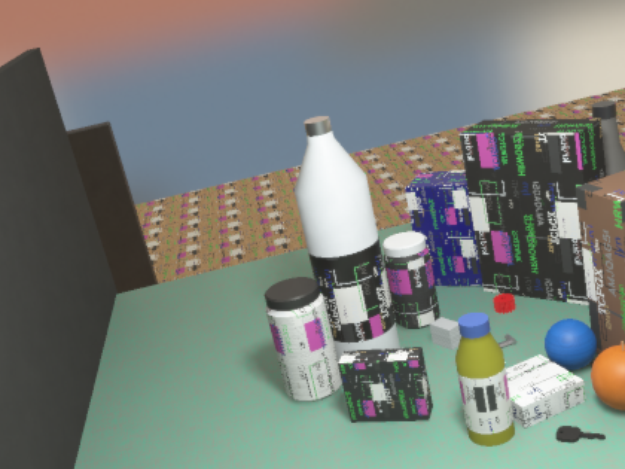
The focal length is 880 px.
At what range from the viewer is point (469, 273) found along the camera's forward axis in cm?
123.9

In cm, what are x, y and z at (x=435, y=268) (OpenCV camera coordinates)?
(17.7, 4.9, 126.2)

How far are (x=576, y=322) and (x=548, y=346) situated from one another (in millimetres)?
41

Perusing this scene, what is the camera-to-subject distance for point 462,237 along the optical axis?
1.222 meters

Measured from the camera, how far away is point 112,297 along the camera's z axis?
1478 millimetres

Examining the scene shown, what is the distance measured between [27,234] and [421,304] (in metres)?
0.501

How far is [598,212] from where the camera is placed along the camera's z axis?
91.8cm

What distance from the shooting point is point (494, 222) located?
1.165 meters

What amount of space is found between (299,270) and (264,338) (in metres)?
0.235

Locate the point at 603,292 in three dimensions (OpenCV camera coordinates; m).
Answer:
(0.317, 0.063, 0.956)

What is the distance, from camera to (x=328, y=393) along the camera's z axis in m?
1.037

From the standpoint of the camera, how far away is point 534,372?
94.6 cm

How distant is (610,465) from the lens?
819 millimetres

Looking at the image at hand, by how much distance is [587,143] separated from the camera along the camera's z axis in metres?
1.055

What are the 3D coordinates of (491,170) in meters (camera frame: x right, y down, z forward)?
(0.232, -0.083, 1.136)
